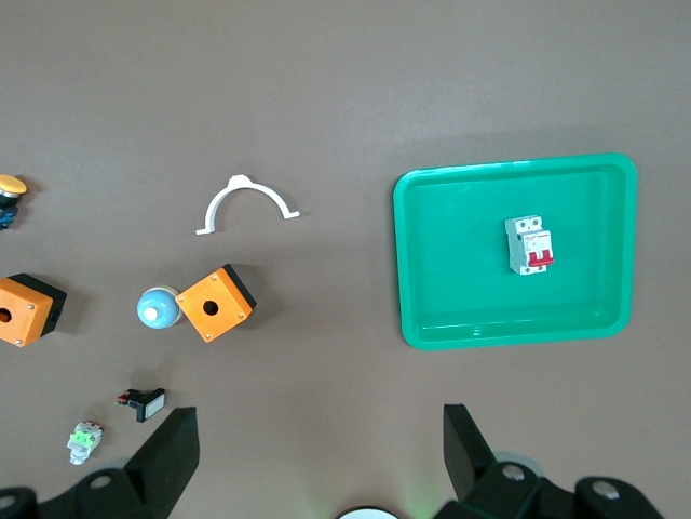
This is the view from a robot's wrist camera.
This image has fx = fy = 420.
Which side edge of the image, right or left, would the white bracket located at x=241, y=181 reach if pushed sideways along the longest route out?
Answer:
right
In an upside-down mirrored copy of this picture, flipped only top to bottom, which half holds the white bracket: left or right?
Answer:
left
